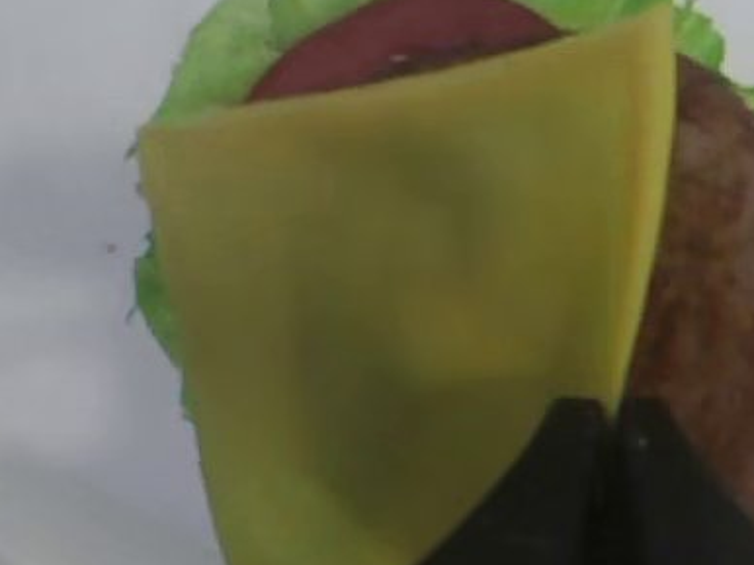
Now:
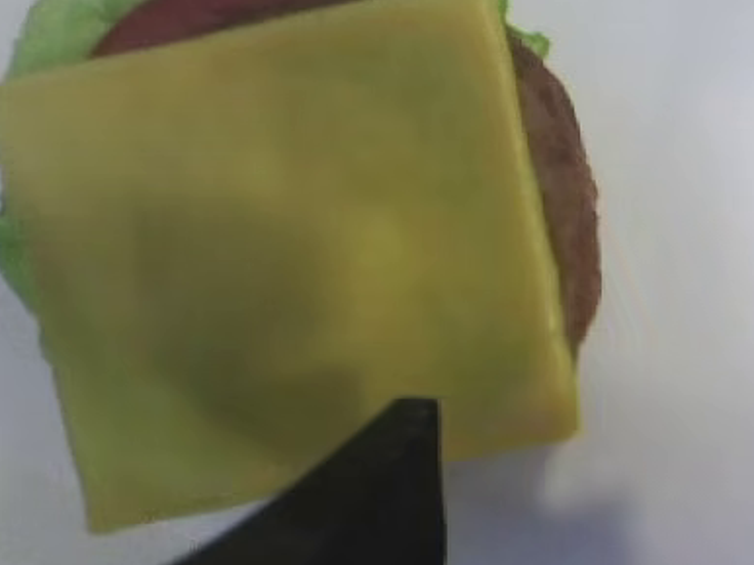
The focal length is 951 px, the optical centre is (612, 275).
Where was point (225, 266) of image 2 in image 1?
[384, 346]
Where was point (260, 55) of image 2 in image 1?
[441, 106]
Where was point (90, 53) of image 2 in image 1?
[252, 88]
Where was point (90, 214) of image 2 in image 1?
[242, 275]
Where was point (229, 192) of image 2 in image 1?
[395, 261]
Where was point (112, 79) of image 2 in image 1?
[275, 123]
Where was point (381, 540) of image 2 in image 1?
on the gripper
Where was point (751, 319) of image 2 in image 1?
out of view
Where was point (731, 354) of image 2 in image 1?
out of view
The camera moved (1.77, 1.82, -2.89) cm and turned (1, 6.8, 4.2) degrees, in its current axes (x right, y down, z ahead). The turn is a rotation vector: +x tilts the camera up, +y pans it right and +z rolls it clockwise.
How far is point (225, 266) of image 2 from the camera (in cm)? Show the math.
In image 1: (384, 346)
Lens distortion: small
Without the rotation = (384, 346) rotated by (-1, -6.8, -4.2) degrees = (267, 387)
Shift in y = 387 - 266 = 121 px
Pixels from centre = 387 - 275 = 112 px
Depth = (focal length · move down - pixels from centre · move ahead) / shift = (951 · 1.82 - 112 · (-2.89)) / 121 = (1730.82 - (-323.68)) / 121 = 2054.5 / 121 = 17.0 cm
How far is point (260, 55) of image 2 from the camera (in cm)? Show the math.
In image 1: (441, 106)
Lens distortion: small
Without the rotation = (441, 106) rotated by (-1, -6.8, -4.2) degrees = (310, 136)
Shift in y = 136 - 55 = 81 px
Pixels from centre = 136 - 275 = -139 px
Depth = (focal length · move down - pixels from centre · move ahead) / shift = (951 · 1.82 - (-139) · (-2.89)) / 81 = (1730.82 - 401.71) / 81 = 1329.11 / 81 = 16.4 cm
